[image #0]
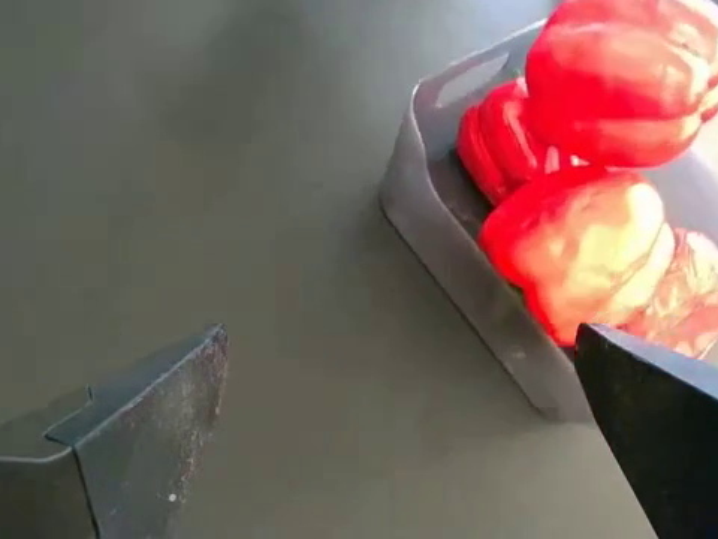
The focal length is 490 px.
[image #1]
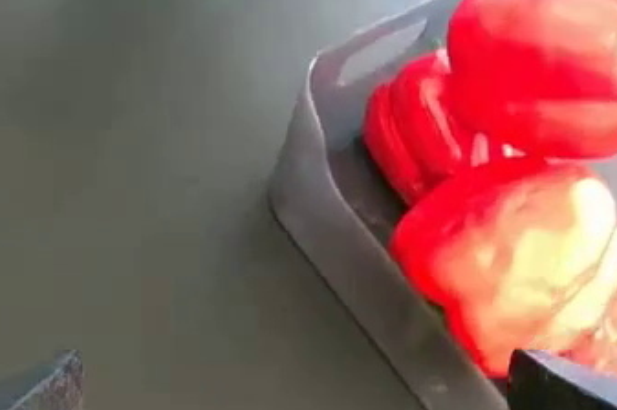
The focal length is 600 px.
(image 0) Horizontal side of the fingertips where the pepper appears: right
